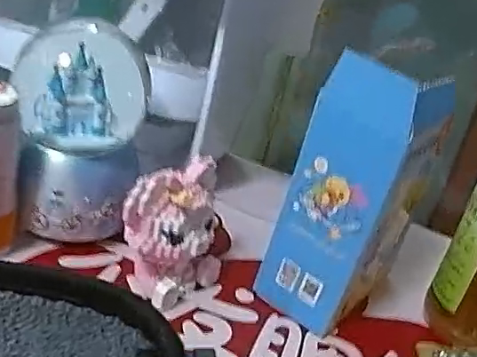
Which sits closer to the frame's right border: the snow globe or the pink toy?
The pink toy

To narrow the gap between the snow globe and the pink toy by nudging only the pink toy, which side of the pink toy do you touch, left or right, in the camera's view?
Right

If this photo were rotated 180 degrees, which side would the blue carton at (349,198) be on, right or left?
Left

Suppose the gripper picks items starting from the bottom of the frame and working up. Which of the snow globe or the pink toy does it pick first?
The pink toy

